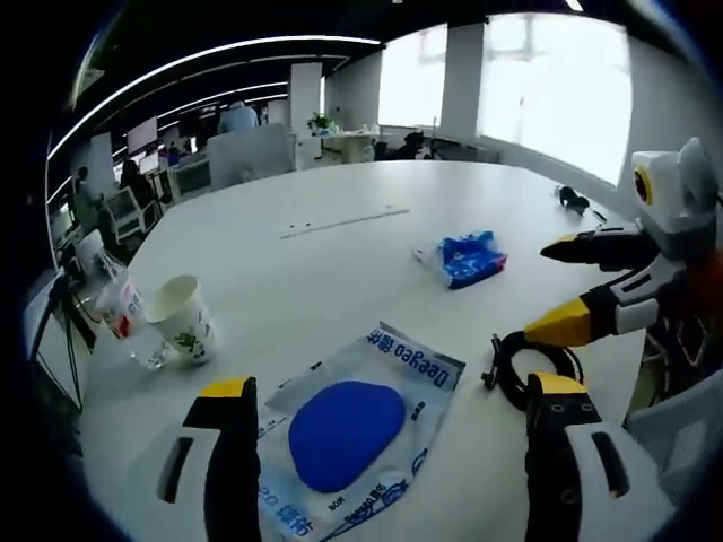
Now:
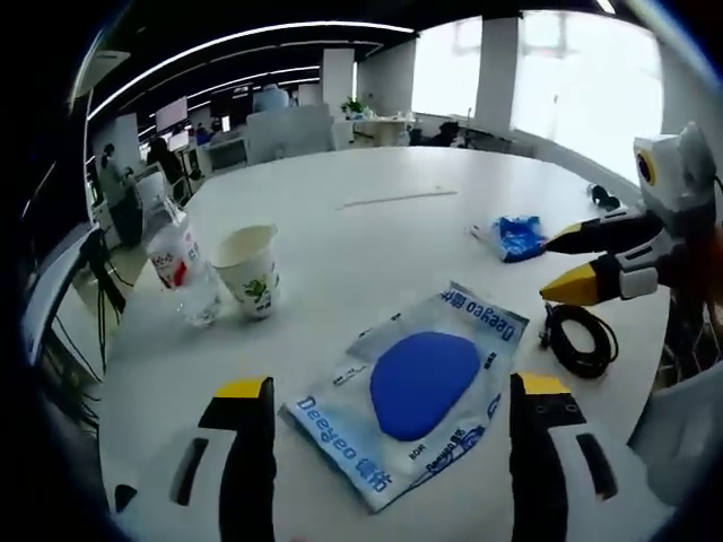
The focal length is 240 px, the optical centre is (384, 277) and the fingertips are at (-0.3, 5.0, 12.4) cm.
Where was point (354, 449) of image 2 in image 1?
[275, 497]
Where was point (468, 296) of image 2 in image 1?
[396, 338]
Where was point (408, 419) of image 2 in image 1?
[327, 472]
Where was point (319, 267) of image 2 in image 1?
[254, 308]
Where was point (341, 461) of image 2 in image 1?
[262, 507]
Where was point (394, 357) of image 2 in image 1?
[314, 409]
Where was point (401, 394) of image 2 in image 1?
[318, 448]
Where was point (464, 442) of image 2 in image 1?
[386, 496]
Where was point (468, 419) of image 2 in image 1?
[390, 473]
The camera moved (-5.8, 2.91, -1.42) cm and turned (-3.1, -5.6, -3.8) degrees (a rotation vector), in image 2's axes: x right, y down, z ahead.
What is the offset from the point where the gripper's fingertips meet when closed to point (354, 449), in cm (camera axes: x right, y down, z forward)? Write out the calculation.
Same point in image 1: (275, 497)
Lens distortion: too large to triangulate
Estimated depth ≈ 13.3 cm
Right of the camera ≈ -2.1 cm
Down from the camera ≈ 11.8 cm
From the fingertips = (right, down, depth) - fingertips = (-2.1, 11.8, 13.3) - (-0.3, 5.0, 12.4) = (-1.8, 6.8, 0.9) cm
Between the fingers? no
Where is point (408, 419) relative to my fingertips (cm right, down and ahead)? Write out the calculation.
Same point in image 1: (327, 472)
Lens distortion: too large to triangulate
Estimated depth ≈ 15.7 cm
Right of the camera ≈ 1.8 cm
Down from the camera ≈ 10.6 cm
From the fingertips = (right, down, depth) - fingertips = (1.8, 10.6, 15.7) - (-0.3, 5.0, 12.4) = (2.1, 5.6, 3.3) cm
Between the fingers? no
